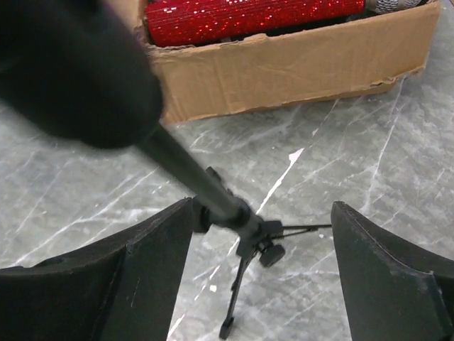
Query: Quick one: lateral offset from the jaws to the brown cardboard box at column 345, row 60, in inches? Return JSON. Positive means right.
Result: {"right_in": 2.6}
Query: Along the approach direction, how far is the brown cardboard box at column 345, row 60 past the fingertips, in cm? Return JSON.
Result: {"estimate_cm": 15.3}
